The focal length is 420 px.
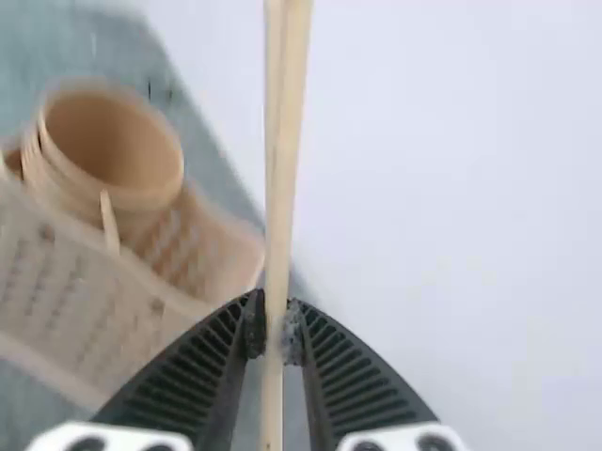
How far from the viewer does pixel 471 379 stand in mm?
431

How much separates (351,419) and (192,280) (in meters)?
0.257

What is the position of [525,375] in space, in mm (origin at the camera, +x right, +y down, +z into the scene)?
(204, 141, 403)

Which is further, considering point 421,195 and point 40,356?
point 421,195

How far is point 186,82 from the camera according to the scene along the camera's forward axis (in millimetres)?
551

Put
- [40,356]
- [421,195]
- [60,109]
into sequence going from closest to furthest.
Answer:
1. [60,109]
2. [40,356]
3. [421,195]

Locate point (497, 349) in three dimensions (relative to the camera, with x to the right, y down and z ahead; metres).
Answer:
(0.181, 0.120, 0.413)

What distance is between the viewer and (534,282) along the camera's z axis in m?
0.382

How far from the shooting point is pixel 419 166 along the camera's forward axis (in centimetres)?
41.4

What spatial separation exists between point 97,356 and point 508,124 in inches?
14.41

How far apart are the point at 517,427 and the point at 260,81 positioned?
45.4cm

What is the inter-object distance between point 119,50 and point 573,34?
49.8 centimetres

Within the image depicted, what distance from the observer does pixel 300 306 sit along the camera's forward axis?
0.125m

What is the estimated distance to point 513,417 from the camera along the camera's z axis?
1.363 ft

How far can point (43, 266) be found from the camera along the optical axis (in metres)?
0.234

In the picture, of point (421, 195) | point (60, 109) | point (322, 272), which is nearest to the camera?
point (60, 109)

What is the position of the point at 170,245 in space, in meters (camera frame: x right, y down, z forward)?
(-0.102, 0.014, 0.310)

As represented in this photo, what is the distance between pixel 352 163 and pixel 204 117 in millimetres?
217

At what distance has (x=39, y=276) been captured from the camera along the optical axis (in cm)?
23.9

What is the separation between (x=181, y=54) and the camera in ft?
1.798

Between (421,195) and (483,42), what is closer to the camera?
(483,42)

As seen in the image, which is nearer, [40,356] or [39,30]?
[40,356]

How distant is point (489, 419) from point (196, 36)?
0.546 m
